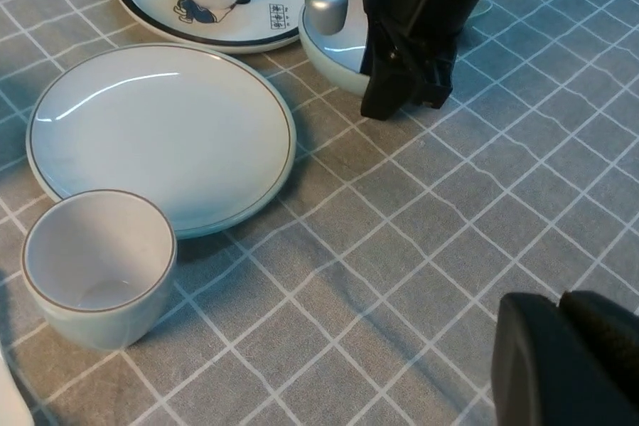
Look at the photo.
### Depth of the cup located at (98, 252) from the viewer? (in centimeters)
36.1 cm

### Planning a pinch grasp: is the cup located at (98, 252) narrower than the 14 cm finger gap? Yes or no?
Yes

